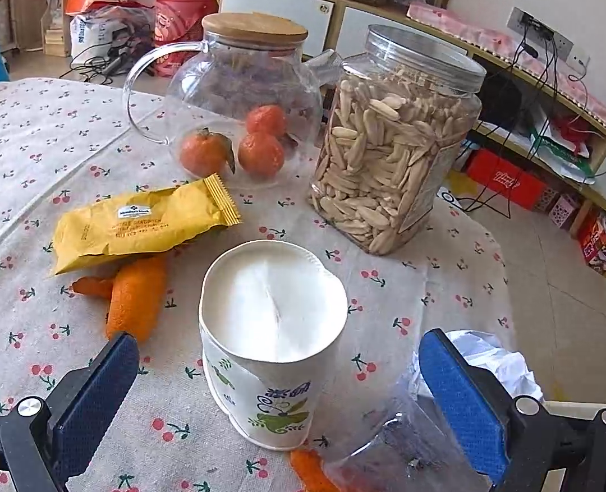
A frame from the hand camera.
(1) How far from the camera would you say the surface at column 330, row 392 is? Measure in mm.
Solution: 180 mm
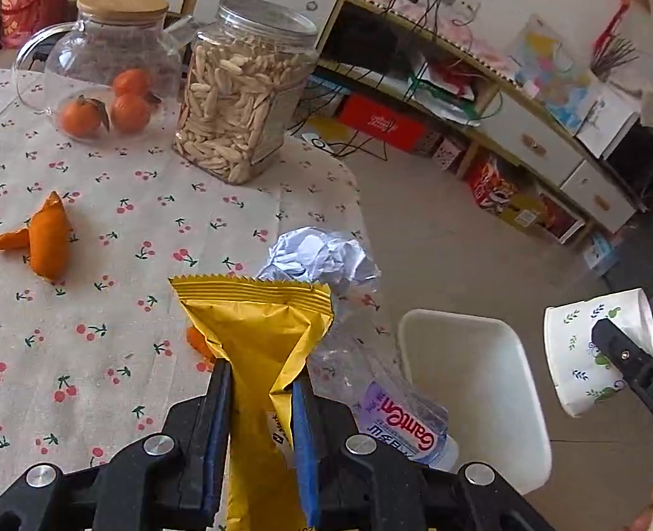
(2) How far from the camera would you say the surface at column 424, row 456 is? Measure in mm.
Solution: 212 mm
